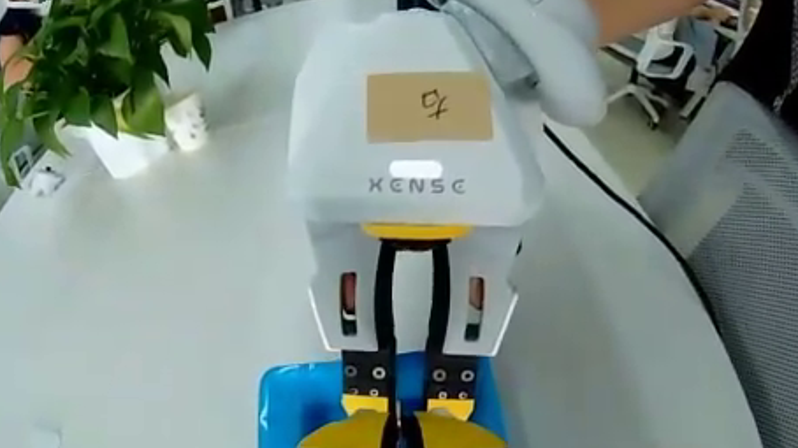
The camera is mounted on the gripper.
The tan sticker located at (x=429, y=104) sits 71mm from the camera.
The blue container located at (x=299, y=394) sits 201mm from the camera.
